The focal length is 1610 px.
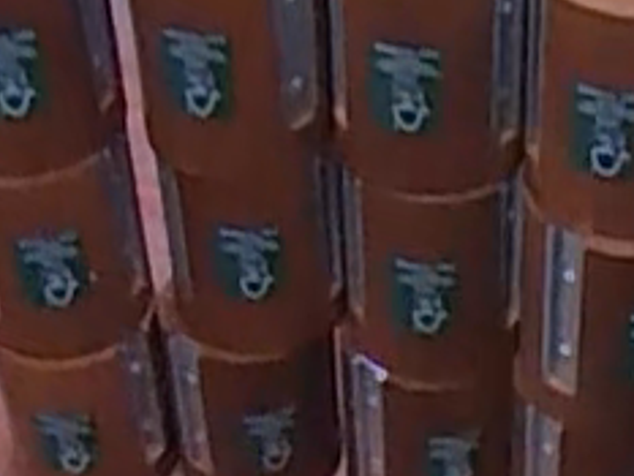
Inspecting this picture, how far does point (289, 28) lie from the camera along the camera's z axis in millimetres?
600

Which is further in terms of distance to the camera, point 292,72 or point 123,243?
point 123,243

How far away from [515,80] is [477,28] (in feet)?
0.123

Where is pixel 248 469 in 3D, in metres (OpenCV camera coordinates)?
(-0.031, 0.106, 0.741)

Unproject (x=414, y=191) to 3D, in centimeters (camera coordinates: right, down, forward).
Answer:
(3.8, -1.8, 62.0)

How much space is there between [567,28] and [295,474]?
0.281 meters

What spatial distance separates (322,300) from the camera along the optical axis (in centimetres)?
69.3

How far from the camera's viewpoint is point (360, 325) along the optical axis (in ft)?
2.248

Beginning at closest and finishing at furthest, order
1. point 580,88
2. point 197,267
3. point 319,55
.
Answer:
point 580,88
point 319,55
point 197,267

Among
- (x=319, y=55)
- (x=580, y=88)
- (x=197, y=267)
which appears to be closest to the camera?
(x=580, y=88)

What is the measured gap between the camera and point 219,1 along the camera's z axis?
58.7 centimetres

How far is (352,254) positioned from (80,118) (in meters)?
0.124

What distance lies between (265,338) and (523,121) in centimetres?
16.0

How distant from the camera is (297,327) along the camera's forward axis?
0.693 m

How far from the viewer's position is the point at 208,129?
607 mm

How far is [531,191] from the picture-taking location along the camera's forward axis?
0.617 m

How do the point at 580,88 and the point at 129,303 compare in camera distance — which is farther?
the point at 129,303

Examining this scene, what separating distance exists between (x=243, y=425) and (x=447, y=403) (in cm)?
9.9

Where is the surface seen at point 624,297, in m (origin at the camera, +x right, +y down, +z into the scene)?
(0.116, 0.023, 0.607)

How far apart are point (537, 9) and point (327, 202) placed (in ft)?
0.438

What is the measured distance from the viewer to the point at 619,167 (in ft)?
1.882

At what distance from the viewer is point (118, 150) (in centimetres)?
65.8

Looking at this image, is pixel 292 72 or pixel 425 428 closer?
pixel 292 72
